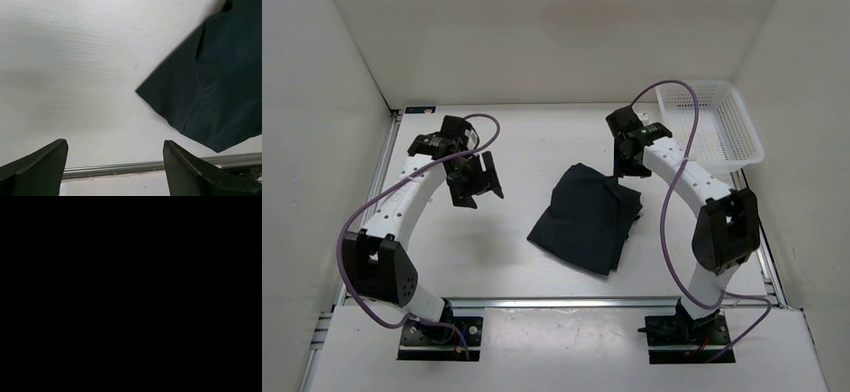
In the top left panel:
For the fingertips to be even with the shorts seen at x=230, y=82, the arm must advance 190 millimeters.
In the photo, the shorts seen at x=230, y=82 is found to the right of the gripper.
